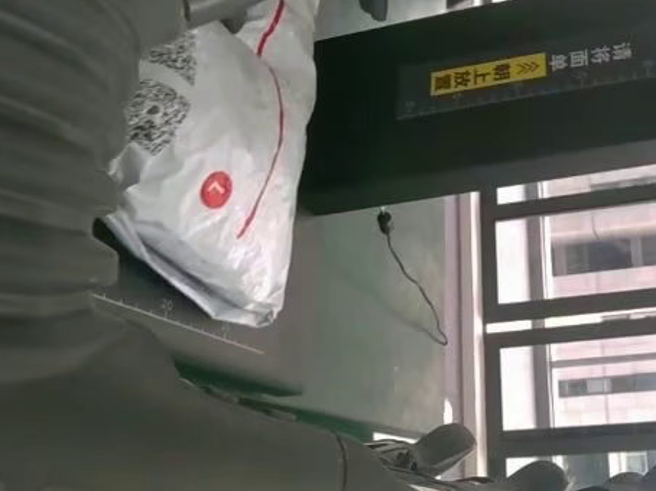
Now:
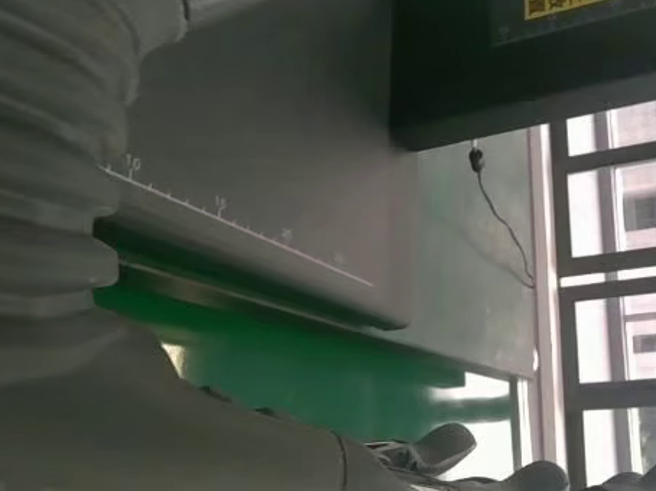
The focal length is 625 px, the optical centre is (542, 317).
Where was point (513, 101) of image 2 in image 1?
[418, 173]
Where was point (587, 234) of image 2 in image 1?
[514, 281]
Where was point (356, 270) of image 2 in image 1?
[245, 339]
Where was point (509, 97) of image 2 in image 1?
[412, 169]
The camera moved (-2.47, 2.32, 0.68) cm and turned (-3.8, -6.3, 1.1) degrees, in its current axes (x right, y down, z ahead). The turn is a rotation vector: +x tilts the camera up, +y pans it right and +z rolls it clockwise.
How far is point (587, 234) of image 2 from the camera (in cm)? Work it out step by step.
Match in image 1: (514, 281)
Lens distortion: small
Corrected for the turn = (514, 281) rotated by (3.8, 6.3, -1.1) degrees = (582, 239)
Parallax in x = 582 − 587 = -5 px, too small to triangulate
Estimated depth ≈ 323.9 cm
